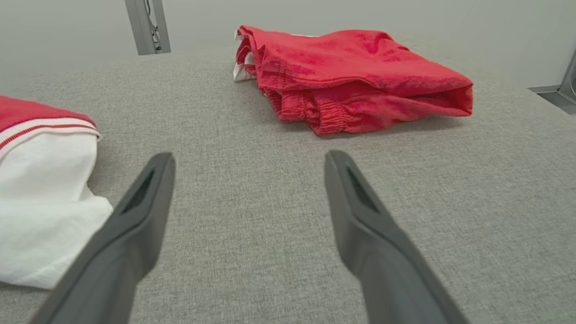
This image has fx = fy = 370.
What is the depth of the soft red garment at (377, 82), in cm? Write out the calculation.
Actual span ≈ 16.3 cm
Opposite edges: (256, 79), (471, 86)
Span in the image = √((471 - 256)² + (86 - 79)²) = 215 px
Distance from the camera = focal length · actual span / span in the image = 370 · 16.3 / 215 = 28.1 cm
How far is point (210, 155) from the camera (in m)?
0.270
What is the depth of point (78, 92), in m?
0.370
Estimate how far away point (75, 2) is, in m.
0.706
